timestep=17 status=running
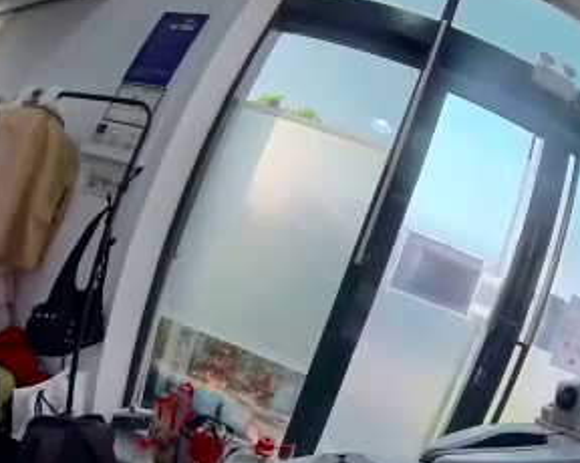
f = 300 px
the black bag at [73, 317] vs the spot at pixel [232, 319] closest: The black bag at [73, 317]
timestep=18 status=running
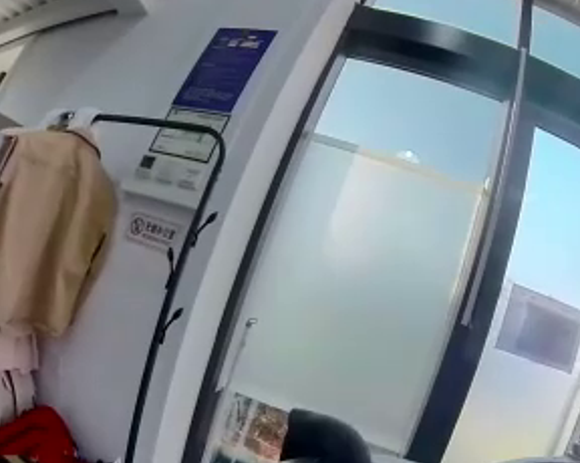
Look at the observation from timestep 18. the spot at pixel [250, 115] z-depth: 1.19 meters
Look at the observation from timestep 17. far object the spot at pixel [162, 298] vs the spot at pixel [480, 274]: The spot at pixel [162, 298]
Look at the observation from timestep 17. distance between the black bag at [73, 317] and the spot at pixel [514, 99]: 2.42 meters
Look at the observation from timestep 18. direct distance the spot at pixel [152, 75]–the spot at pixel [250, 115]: 0.63 meters
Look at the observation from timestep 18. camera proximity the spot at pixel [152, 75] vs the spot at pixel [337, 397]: The spot at pixel [337, 397]
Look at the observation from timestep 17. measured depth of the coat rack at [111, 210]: 1.13 meters
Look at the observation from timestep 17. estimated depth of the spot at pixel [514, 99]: 1.49 meters
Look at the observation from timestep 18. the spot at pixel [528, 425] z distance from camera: 0.89 meters
